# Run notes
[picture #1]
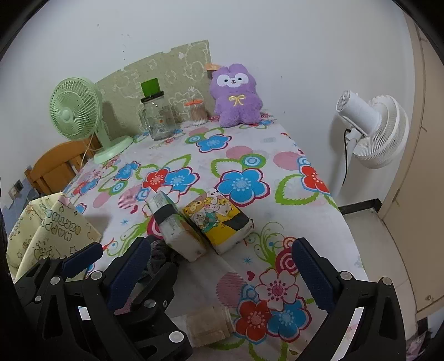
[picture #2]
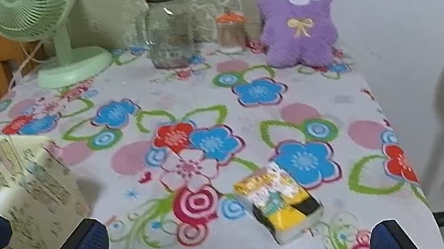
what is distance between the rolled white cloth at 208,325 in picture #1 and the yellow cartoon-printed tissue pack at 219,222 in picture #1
Somewhere around 10.3 centimeters.
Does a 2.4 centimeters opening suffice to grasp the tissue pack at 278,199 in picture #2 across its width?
no
